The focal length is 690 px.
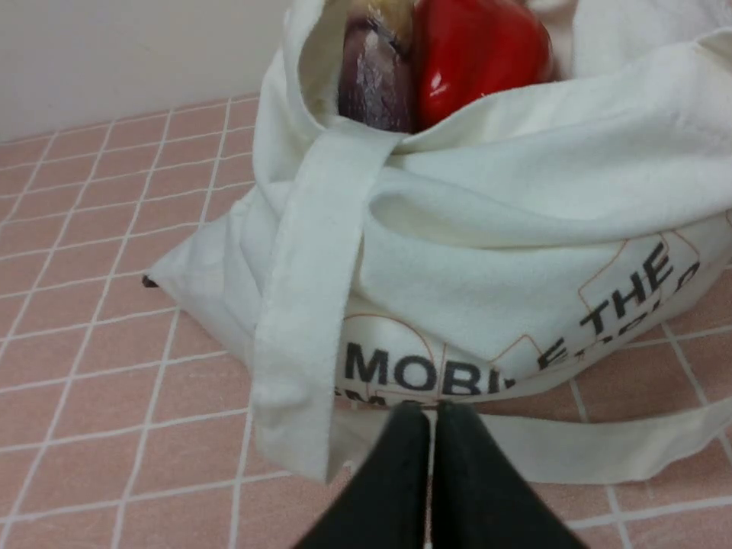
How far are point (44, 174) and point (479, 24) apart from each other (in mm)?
355

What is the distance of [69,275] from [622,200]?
329 mm

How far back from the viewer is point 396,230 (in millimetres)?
180

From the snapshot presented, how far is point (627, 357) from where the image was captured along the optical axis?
0.943ft

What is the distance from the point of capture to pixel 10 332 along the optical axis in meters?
0.377

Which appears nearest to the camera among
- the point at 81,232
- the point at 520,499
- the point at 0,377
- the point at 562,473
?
the point at 520,499

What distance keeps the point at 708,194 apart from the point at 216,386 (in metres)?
0.224

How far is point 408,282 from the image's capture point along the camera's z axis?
0.179m

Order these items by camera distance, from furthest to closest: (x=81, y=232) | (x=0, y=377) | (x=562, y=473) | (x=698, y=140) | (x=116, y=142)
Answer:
1. (x=116, y=142)
2. (x=81, y=232)
3. (x=0, y=377)
4. (x=562, y=473)
5. (x=698, y=140)

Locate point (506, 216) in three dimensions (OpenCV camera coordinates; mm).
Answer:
(36, -15, 175)

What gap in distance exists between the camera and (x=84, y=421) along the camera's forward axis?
31.7 cm

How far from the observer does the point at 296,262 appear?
17.8 centimetres

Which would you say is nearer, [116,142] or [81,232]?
[81,232]

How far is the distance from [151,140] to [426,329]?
0.394 meters

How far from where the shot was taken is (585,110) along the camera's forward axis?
0.182 metres

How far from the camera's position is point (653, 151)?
17.4cm

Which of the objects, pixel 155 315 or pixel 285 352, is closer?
pixel 285 352

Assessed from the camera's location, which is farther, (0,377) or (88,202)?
(88,202)

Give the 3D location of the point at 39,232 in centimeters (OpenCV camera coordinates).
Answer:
(-20.2, -2.6, 44.8)

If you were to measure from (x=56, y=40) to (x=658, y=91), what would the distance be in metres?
0.476

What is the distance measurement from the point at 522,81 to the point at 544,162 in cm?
11.0

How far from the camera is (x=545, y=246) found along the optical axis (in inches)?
7.06

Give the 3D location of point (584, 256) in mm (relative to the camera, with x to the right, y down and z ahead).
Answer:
(57, -5, 177)
